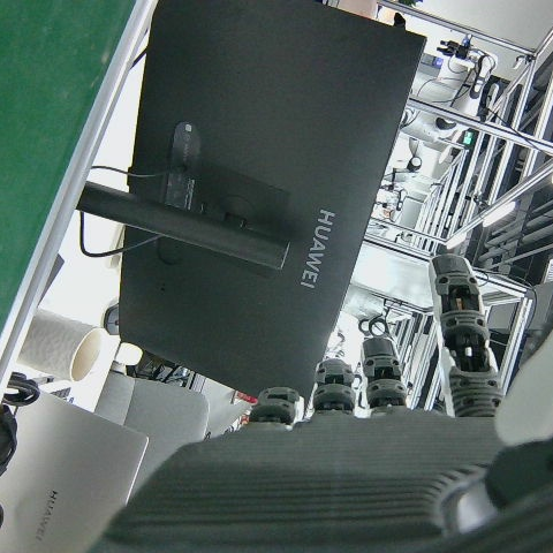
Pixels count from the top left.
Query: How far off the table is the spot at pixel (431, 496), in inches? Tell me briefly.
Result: Its height is 5.9 in.
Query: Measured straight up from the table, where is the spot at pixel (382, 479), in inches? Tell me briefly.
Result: Its height is 5.7 in.
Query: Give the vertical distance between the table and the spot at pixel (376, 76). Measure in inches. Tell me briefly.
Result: Its height is 3.9 in.
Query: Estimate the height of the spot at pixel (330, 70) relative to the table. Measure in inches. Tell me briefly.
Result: It's 1.9 in up.
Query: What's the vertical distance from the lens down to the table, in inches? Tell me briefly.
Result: The camera is at 5.0 in.
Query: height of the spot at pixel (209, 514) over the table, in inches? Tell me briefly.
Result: It's 4.8 in up.
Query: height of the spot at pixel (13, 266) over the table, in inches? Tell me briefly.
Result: It's 0.0 in up.
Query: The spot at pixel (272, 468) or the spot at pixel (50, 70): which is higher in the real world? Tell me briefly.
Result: It's the spot at pixel (272, 468).
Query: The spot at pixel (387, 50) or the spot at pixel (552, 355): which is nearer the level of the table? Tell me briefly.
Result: The spot at pixel (387, 50) is lower.
